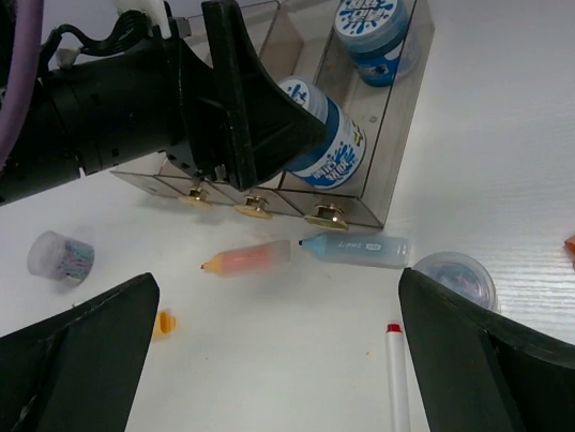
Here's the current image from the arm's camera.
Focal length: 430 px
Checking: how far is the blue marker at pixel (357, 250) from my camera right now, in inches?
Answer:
14.2 in
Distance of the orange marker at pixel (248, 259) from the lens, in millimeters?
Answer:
414 mm
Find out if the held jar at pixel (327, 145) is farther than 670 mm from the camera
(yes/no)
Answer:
No
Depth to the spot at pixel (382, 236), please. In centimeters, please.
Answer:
35.7 cm
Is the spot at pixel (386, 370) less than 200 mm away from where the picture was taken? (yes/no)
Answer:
No
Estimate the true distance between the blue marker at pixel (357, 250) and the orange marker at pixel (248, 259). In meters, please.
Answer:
0.112 m
